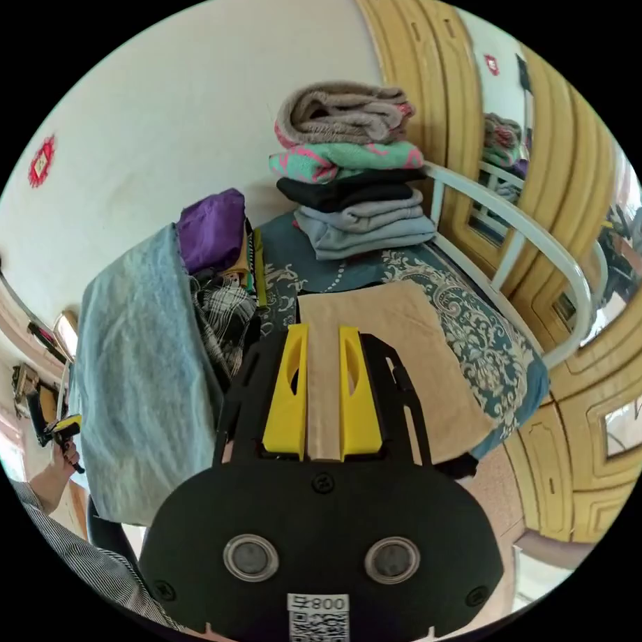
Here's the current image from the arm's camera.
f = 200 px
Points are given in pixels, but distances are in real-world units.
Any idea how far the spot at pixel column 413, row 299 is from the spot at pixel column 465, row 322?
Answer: 185 millimetres
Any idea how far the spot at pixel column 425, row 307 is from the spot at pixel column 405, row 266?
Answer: 215 millimetres
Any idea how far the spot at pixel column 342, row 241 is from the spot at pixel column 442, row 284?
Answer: 301 millimetres
